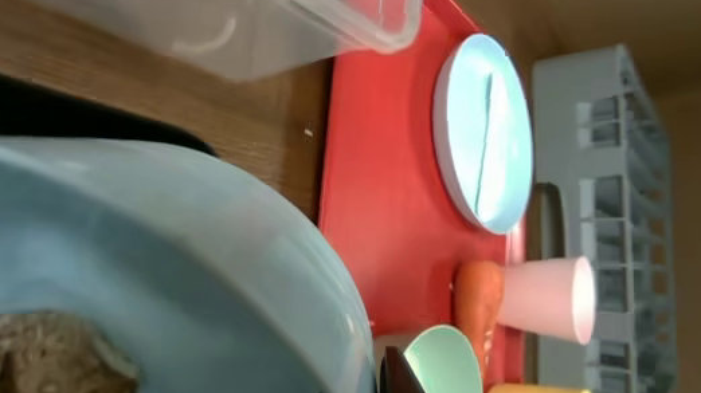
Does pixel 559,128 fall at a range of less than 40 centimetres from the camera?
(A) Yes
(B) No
B
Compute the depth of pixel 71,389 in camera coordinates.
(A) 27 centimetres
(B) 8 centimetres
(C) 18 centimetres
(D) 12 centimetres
D
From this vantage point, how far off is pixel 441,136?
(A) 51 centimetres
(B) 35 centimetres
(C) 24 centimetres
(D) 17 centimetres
B
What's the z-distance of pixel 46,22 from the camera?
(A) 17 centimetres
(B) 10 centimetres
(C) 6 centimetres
A
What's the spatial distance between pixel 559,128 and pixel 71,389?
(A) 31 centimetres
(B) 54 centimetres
B
